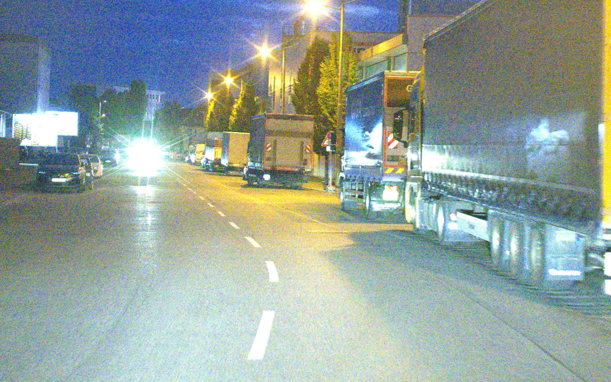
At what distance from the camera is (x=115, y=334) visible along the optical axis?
1101 centimetres

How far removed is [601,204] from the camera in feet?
39.9

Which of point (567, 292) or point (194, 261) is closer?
point (567, 292)

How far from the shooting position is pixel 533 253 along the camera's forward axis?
1606 centimetres

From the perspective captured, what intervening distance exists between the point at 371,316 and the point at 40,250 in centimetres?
903

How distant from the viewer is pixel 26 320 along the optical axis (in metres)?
11.8

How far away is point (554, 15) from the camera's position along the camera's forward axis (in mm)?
14711

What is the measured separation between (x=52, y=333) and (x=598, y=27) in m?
6.06

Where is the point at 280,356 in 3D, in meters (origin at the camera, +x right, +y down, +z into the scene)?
(-0.20, 1.29, 9.73)

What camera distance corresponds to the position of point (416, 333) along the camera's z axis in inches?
435

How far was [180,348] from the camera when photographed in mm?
10143

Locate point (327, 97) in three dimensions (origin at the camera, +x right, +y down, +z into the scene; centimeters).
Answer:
(138, -580, 7791)

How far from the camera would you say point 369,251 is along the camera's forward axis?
20621mm

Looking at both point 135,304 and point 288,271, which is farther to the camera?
point 288,271

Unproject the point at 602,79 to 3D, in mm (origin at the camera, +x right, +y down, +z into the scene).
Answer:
(2883, -1081, 12073)

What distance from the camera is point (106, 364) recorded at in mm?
9369

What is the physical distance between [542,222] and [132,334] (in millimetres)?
6164

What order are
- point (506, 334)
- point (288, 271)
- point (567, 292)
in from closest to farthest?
point (506, 334) < point (567, 292) < point (288, 271)

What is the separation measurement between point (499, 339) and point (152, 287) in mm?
5217

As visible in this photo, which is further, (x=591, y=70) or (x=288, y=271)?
(x=288, y=271)

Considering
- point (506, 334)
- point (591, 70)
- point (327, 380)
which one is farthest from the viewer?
point (591, 70)

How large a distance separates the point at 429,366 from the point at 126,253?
10.7 meters

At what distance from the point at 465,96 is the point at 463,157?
1062mm
